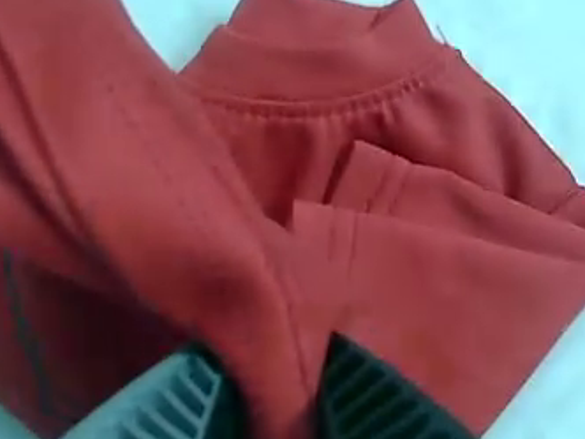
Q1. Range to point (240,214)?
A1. 12.3 cm.

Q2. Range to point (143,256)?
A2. 11.6 cm.

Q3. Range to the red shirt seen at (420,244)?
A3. 17.7 cm.

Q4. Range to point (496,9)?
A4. 23.0 cm.

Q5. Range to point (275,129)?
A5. 18.8 cm.

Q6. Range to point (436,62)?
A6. 19.2 cm.

